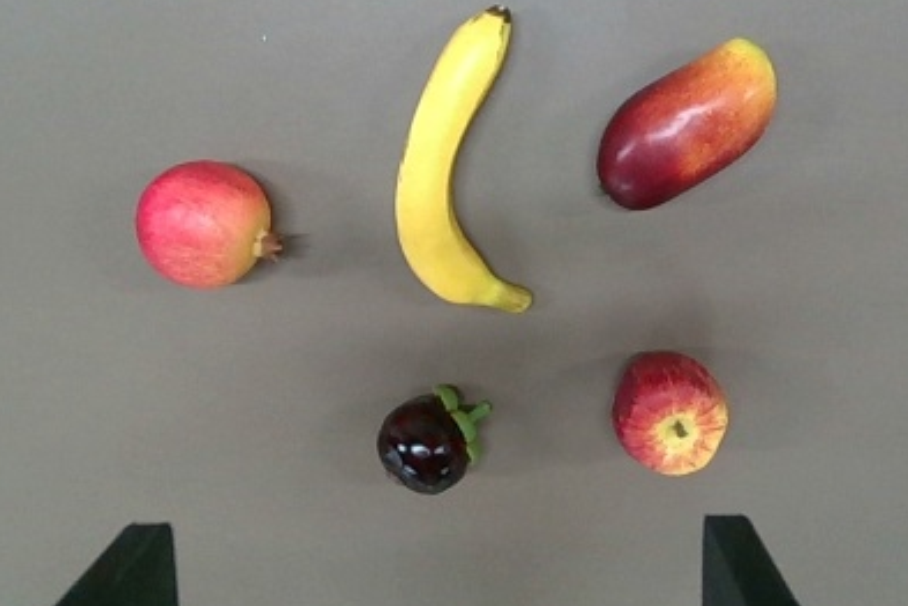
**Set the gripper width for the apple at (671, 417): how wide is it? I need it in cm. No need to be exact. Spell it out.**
Seven centimetres.

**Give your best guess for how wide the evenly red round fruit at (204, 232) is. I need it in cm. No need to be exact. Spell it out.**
Eight centimetres.

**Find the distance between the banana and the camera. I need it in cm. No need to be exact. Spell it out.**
Fifty-five centimetres.

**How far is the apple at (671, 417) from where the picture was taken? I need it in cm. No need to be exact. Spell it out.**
Fifty-three centimetres.

